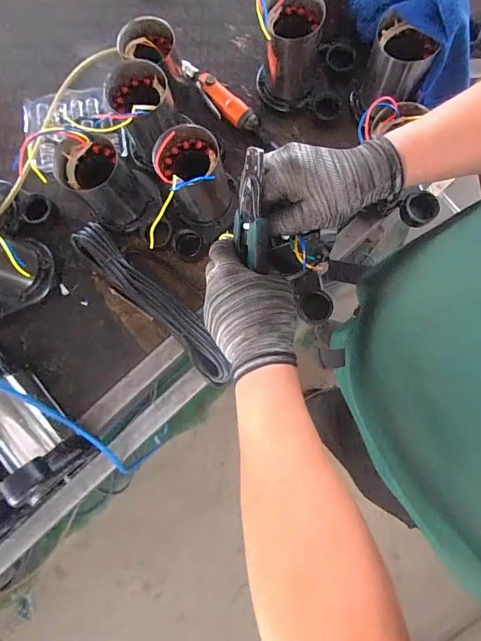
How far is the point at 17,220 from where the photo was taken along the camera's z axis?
68.4 centimetres

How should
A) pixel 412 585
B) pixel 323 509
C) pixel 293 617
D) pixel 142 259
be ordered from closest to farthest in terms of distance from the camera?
pixel 293 617, pixel 323 509, pixel 142 259, pixel 412 585

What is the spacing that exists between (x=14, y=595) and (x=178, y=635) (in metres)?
0.57

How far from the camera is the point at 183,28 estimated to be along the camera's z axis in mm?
703

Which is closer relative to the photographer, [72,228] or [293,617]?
[293,617]

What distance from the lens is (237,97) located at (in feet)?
2.21

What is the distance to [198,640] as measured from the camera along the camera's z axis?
4.518 feet

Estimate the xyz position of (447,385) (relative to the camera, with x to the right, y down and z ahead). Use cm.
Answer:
(14.2, 4.3, 26.2)

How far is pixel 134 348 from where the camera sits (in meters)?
0.67

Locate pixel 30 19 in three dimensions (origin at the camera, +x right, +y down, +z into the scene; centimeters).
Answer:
(-43.0, -62.0, 75.8)

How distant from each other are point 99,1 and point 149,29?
0.876ft

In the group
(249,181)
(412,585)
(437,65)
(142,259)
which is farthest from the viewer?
(412,585)

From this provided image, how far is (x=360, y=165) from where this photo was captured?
357 mm

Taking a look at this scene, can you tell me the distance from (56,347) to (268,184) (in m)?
0.50

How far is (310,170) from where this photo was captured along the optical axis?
1.138 ft

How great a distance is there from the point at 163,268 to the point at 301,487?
48.0cm

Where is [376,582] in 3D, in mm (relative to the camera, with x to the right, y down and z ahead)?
(85, 160, 247)

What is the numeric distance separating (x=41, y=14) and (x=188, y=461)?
1.34 m

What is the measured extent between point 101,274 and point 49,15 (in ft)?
1.88

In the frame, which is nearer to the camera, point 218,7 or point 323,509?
point 323,509

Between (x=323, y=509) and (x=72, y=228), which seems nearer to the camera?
(x=323, y=509)

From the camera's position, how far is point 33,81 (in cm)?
74.2

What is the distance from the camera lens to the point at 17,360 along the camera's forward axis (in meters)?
0.67
